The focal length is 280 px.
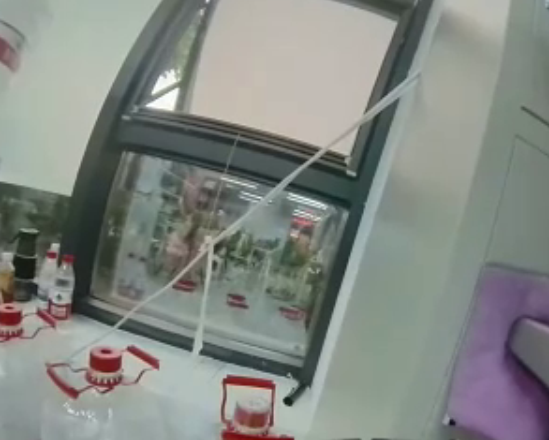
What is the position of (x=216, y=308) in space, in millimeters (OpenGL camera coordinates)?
(-232, -326, -1078)

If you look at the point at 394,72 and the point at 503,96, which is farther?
the point at 394,72

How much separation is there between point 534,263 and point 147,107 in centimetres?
124.9

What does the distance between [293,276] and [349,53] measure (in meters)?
0.947

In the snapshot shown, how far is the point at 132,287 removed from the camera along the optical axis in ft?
3.636

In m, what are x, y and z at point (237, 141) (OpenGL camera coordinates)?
(-0.130, 0.266, -1.014)

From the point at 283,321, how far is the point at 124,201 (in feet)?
2.478

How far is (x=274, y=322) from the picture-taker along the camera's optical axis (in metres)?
1.023

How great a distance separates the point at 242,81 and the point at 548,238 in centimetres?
127.6

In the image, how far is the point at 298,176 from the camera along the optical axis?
978 mm

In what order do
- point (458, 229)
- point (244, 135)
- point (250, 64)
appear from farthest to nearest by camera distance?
1. point (250, 64)
2. point (244, 135)
3. point (458, 229)

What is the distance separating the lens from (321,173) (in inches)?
37.74

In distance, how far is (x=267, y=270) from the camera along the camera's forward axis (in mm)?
1055

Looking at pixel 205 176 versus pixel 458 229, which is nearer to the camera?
pixel 458 229

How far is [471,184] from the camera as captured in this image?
0.182m

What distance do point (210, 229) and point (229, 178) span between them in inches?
7.53

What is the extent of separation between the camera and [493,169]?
0.596ft

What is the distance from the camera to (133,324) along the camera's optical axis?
1012mm

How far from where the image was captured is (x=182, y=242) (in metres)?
1.085

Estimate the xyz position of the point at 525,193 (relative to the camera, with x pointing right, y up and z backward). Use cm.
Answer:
(19.6, 3.4, -17.5)

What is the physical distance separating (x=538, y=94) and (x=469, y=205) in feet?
0.458

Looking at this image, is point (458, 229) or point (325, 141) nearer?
point (458, 229)

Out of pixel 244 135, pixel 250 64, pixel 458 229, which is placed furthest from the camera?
pixel 250 64
